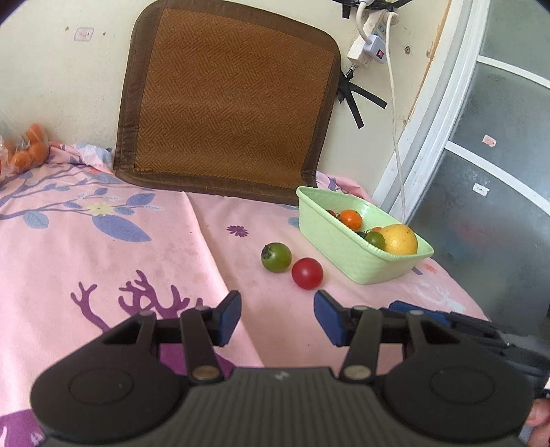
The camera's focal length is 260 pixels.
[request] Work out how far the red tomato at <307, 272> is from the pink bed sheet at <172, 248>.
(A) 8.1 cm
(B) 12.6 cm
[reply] (B)
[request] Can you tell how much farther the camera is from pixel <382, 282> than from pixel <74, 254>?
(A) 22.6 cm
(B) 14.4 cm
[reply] (B)
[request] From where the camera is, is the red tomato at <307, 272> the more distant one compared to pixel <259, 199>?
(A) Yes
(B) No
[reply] (B)
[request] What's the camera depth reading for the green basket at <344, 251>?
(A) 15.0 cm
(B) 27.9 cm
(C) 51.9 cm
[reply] (B)
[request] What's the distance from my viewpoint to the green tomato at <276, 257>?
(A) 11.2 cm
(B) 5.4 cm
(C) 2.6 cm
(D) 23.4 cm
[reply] (D)
